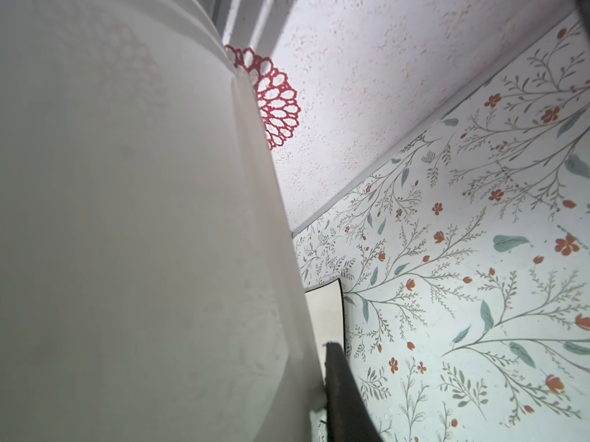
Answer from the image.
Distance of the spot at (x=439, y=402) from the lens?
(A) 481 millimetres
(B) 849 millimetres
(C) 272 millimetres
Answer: (C)
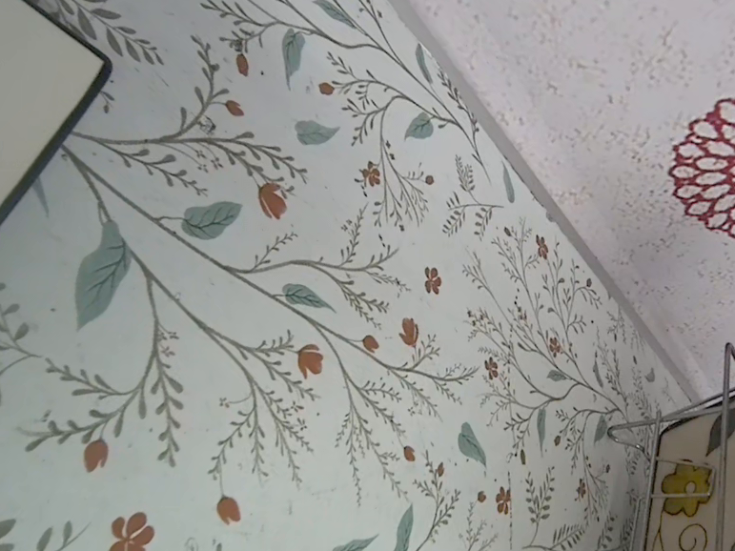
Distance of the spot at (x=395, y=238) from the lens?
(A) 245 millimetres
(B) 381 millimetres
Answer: (B)
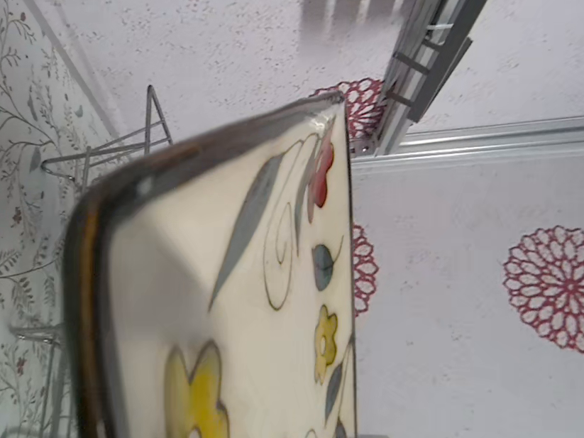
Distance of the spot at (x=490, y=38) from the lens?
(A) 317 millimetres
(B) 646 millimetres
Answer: (B)
